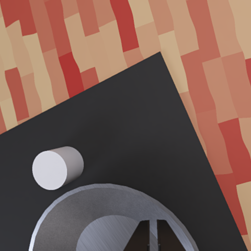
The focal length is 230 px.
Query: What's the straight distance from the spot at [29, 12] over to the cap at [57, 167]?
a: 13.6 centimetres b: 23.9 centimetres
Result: a: 13.6 centimetres
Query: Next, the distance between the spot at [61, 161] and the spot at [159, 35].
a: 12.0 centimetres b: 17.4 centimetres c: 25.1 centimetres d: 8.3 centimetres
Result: a: 12.0 centimetres
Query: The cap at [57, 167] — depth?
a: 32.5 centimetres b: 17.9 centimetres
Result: b: 17.9 centimetres
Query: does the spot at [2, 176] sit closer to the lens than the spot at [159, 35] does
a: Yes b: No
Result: b: No
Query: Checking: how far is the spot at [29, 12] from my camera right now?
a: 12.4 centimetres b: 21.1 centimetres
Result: b: 21.1 centimetres
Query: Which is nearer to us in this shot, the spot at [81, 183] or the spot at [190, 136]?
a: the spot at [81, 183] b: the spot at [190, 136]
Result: b: the spot at [190, 136]
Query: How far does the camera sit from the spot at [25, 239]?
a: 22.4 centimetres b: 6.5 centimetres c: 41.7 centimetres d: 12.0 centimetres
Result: a: 22.4 centimetres
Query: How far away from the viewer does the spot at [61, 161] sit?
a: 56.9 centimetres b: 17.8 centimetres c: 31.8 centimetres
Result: b: 17.8 centimetres
